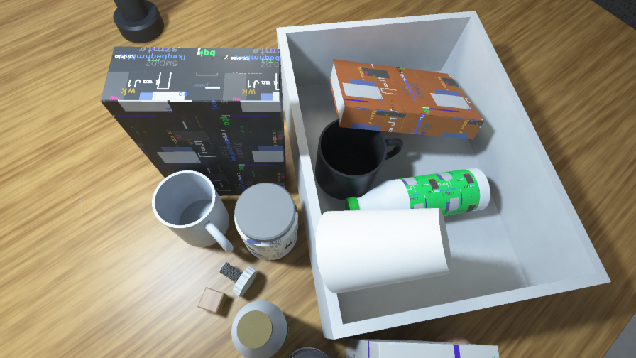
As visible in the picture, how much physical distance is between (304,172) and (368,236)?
0.12 metres

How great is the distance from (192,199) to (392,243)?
0.988ft

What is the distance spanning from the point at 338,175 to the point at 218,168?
14.7 cm

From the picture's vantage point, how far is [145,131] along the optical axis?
0.34 m

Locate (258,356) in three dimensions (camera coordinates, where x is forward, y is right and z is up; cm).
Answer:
(32.3, -5.5, -16.6)

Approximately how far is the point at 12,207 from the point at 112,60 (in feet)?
1.07

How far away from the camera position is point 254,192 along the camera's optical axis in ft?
1.29

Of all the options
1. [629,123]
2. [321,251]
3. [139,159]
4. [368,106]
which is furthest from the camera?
[629,123]

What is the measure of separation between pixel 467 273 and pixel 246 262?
30.3cm

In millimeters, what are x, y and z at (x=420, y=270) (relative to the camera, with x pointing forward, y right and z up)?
(302, 90, -80)

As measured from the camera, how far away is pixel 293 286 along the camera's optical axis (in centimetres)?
45.8

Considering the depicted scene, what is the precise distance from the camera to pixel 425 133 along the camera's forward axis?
0.47m

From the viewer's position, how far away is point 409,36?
52.8 centimetres

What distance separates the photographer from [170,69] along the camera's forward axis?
309mm

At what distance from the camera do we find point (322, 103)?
576mm

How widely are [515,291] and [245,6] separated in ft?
2.09

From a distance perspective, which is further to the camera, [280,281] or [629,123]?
[629,123]

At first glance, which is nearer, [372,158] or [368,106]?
[368,106]

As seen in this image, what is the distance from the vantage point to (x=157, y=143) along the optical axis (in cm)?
36.0

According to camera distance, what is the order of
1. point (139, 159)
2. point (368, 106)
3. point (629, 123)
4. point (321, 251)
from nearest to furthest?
1. point (321, 251)
2. point (368, 106)
3. point (139, 159)
4. point (629, 123)

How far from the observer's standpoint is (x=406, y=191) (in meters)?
0.45

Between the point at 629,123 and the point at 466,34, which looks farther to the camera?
the point at 629,123

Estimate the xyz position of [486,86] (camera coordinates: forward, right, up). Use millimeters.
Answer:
(502, 245, 134)
